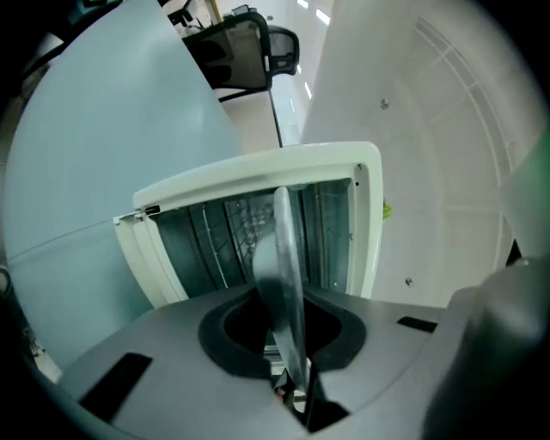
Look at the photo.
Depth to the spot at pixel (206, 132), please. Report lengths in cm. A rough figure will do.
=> 32 cm.
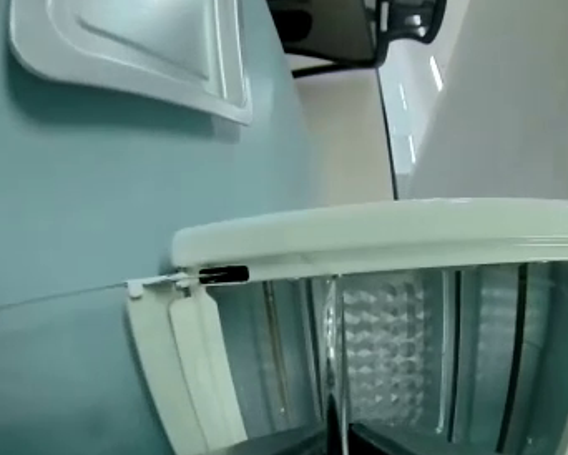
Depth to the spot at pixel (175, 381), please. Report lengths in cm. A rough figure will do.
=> 10 cm.
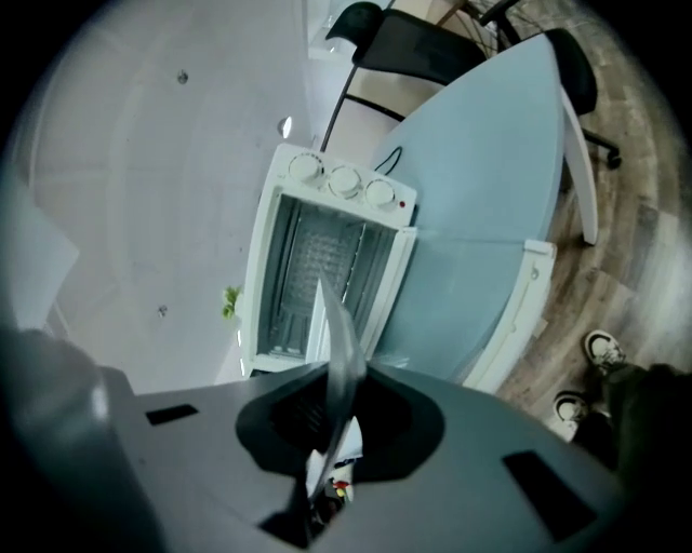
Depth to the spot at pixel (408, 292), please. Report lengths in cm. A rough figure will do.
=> 28 cm.
